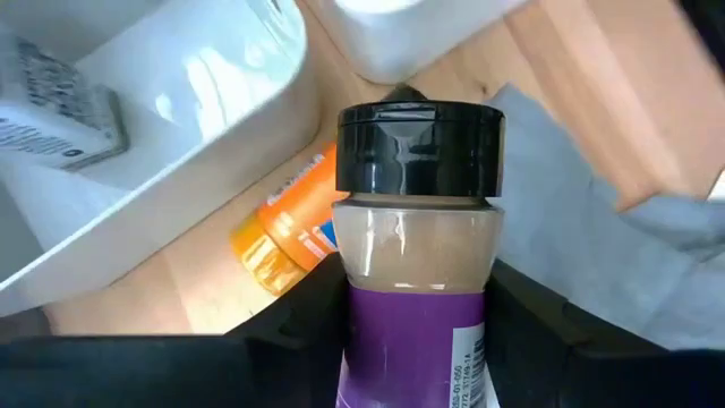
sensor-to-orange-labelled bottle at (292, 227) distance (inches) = 6
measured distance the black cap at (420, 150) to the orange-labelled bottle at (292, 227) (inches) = 4
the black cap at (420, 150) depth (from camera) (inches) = 3
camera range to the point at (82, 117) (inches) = 7
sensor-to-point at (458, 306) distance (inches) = 3
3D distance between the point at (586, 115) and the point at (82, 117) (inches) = 11
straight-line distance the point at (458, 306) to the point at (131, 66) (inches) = 9
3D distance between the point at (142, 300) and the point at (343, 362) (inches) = 7
